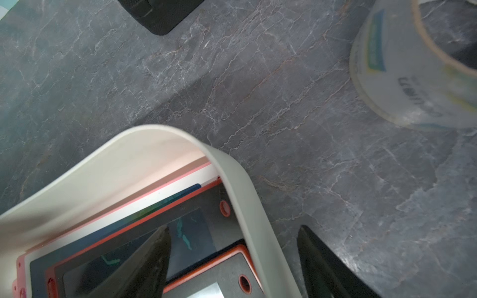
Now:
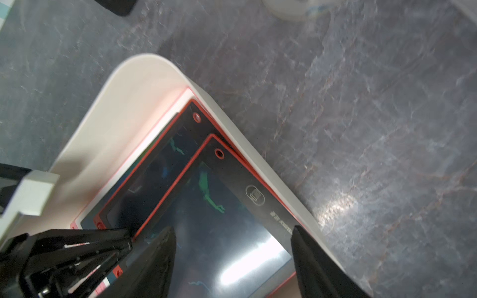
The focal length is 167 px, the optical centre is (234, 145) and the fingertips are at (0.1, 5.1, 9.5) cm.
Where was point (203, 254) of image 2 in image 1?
out of view
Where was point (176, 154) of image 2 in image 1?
[180, 244]
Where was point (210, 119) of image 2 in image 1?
[239, 227]
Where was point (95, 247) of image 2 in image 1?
out of view
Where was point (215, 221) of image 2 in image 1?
out of view
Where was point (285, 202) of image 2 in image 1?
out of view
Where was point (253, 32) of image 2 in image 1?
[329, 116]
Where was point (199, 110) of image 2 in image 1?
[229, 202]
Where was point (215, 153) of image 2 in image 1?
[239, 280]
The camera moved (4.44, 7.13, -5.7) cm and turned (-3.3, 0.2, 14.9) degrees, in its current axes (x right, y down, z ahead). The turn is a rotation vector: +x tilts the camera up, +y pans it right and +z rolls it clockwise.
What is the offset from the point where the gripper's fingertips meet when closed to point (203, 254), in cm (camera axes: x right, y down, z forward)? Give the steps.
Same point in image 1: out of view, so can't triangulate
Depth by eye ≈ 18.1 cm
Right of the camera ≈ -3.4 cm
Down from the camera ≈ 11.0 cm
Offset = (right, down, depth) - fingertips = (-3.4, 11.0, 18.1) - (0.1, 5.1, 9.5) = (-3.5, 5.9, 8.6) cm
Between the fingers? no
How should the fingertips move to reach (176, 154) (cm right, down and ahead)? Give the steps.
Same point in image 1: (180, 244)
Lens distortion: small
Corrected for the turn = (180, 244) rotated by (3.3, -0.2, -14.9) degrees = (206, 242)
Shift in y = 242 - 154 = 88 px
Pixels from centre = 242 - 145 = 97 px
Depth = (focal length · move down - pixels from centre · move ahead) / shift = (167 · 7.13 - 97 · (-5.7)) / 88 = (1190.71 - (-552.9)) / 88 = 1743.61 / 88 = 19.8 cm
Right of the camera = (x - centre x) · depth / focal length = (176 - 234) · 19.8 / 167 = -6.9 cm
Down from the camera = (y - centre y) · depth / focal length = (154 - 145) · 19.8 / 167 = 1.1 cm
Offset = (right, down, depth) - fingertips = (-6.9, 1.1, 19.8) - (0.1, 5.1, 9.5) = (-7.0, -4.0, 10.3) cm
Between the fingers? no
